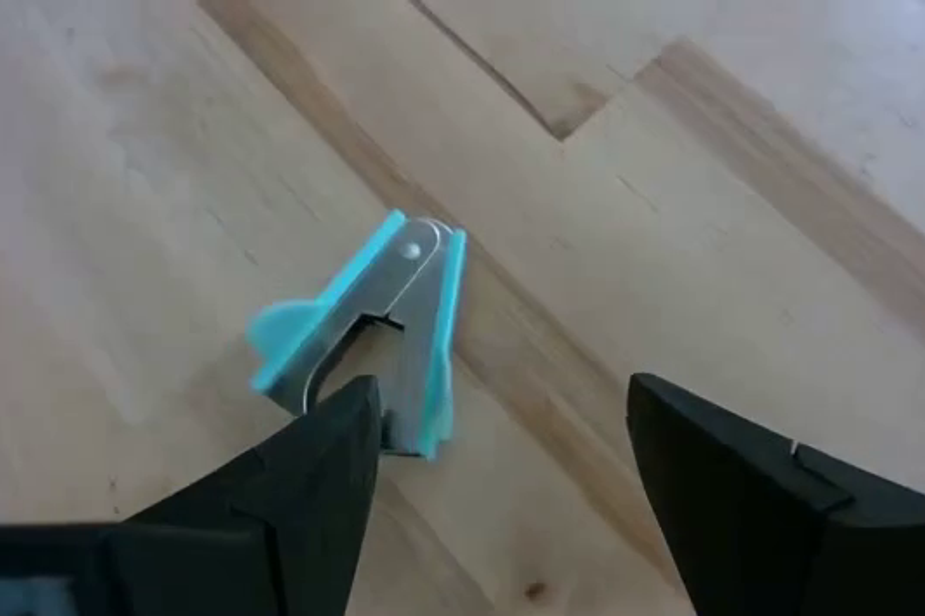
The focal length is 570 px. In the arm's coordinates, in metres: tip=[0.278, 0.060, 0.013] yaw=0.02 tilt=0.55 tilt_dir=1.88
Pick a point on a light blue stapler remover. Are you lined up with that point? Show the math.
Light blue stapler remover: at (367, 330)
Where the gripper would land: (526, 407)
Error right in the image ≈ -0.036 m
Error up in the image ≈ 0.018 m
Image right, in the arm's axes = (cos(yaw), sin(yaw)) = (cos(0.02), sin(0.02)) = (1.000, 0.020)
Image up, in the arm's axes = (-sin(yaw), cos(yaw)) = (-0.020, 1.000)
Move = error right · image right + error up · image up = -0.036 · (1.000, 0.020) + 0.018 · (-0.020, 1.000) = (-0.036, 0.017) m
New position = tip + move = (0.278, 0.060) + (-0.036, 0.017) = (0.242, 0.077) m
Distance to move = √((-0.036)² + 0.017²) = 0.040 m
Lined up (within 0.02 m)? 0.040 ≥ 0.02, so no
